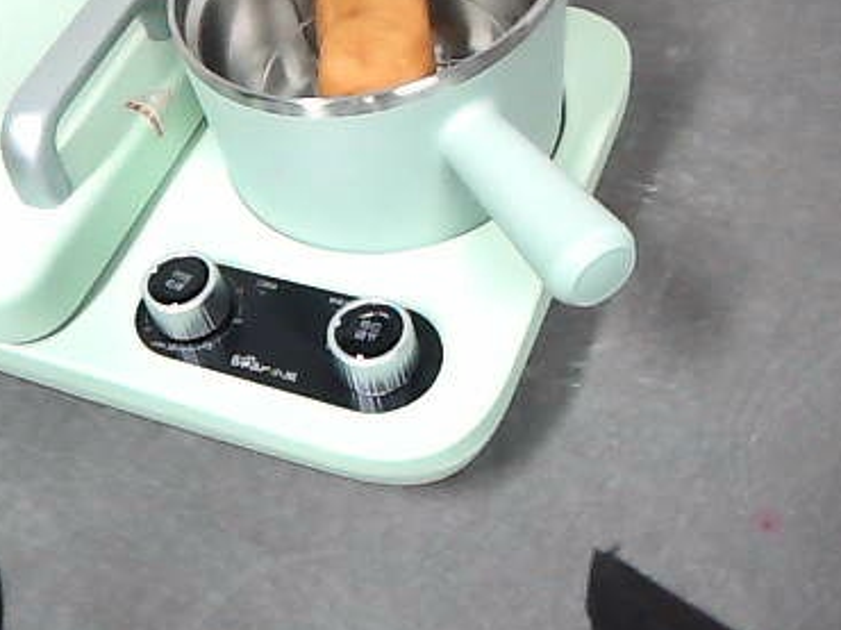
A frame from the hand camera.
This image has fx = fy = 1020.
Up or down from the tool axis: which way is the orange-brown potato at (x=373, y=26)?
up
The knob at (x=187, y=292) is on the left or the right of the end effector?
left
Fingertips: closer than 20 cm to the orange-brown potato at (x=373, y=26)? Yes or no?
No.
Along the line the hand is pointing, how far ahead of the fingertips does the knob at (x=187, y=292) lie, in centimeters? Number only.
28.7
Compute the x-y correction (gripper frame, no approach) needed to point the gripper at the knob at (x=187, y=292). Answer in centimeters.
left by 4.3, down by 5.6
